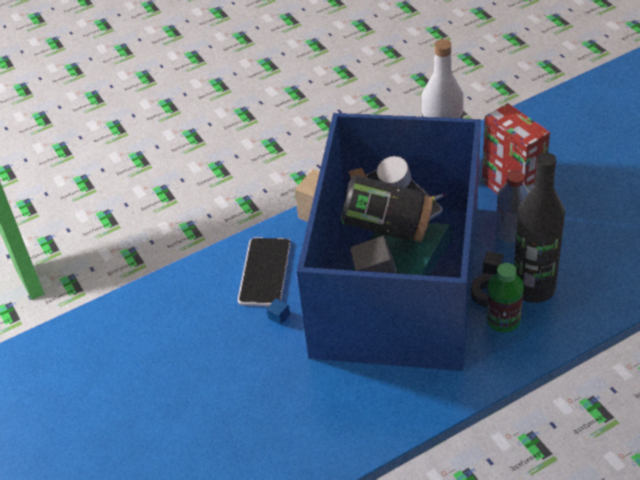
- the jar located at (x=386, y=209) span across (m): 0.08
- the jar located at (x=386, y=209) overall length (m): 0.14
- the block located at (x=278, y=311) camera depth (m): 1.89
